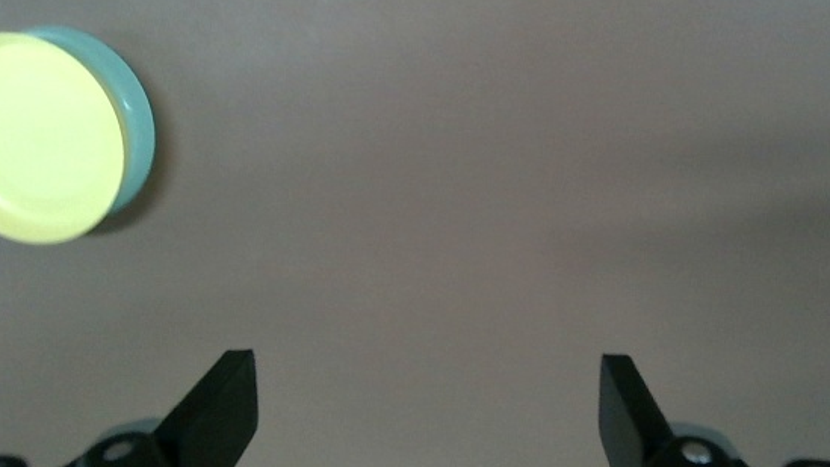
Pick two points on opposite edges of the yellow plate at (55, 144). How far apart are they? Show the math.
True size ≈ 17.1 cm
Opposite edges: (55, 46), (55, 242)
Apparent size = 242 − 46 = 196 px
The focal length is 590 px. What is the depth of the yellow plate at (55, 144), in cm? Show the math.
Depth = focal length × true size / apparent size = 590 × 17.1 / 196 = 51.5 cm
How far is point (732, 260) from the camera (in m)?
0.513
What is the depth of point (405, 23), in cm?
49.8
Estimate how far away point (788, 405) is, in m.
0.534
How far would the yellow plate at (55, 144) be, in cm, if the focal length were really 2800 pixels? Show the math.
Depth = focal length × true size / apparent size = 2800 × 17.1 / 196 = 244.3 cm
